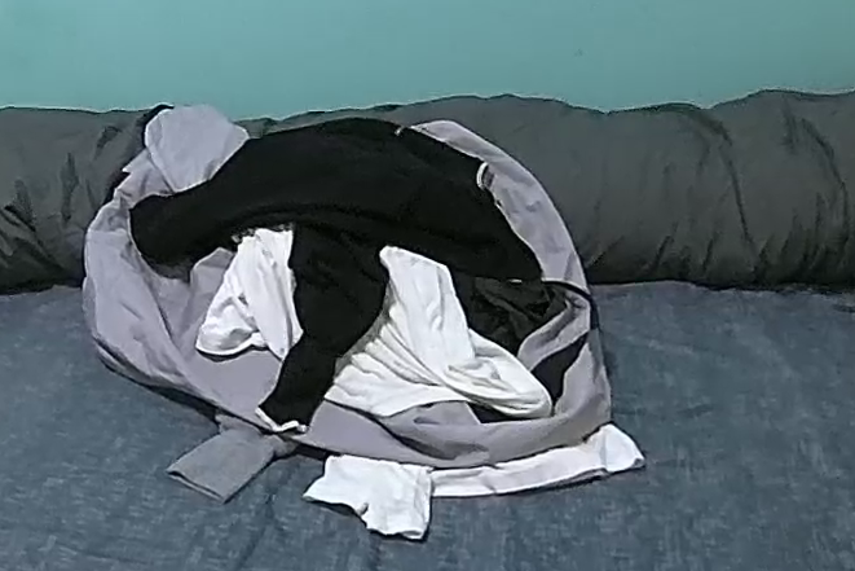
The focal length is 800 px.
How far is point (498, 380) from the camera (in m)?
0.724
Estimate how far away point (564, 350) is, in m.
0.756
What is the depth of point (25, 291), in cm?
110.4
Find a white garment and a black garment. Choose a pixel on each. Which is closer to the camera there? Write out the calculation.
White garment: at (392, 497), depth ≈ 66.7 cm
Black garment: at (356, 181), depth ≈ 81.4 cm
Comparison: 66.7 < 81.4
Closer: white garment
